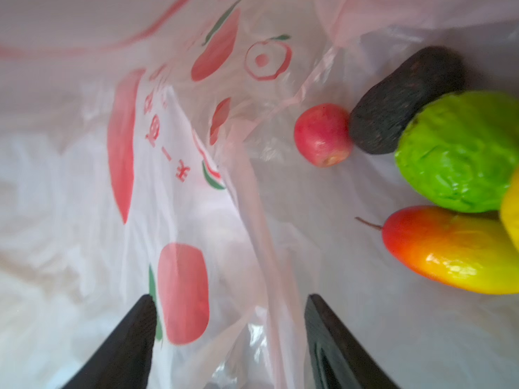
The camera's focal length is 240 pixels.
(1) After applying np.flipud to the image, which would appear lower, the orange-red fruit near (324, 144) or the mango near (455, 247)?
Solution: the orange-red fruit
(2) If the dark avocado and the orange-red fruit near (324, 144) swapped places, would the dark avocado end up farther left in the picture?
Solution: yes
(3) If I tell you to grab whichever is farther right in the image, which do you take, the dark avocado or the orange-red fruit near (324, 144)?
Solution: the dark avocado
(4) If a waterline drawn on the image rose steadily from its bottom edge, which of the green fruit near (464, 144) or the mango would it reach first?
Solution: the mango
(5) If the camera were focused on the orange-red fruit near (324, 144), would switching to the mango mean focusing nearer?
Solution: yes
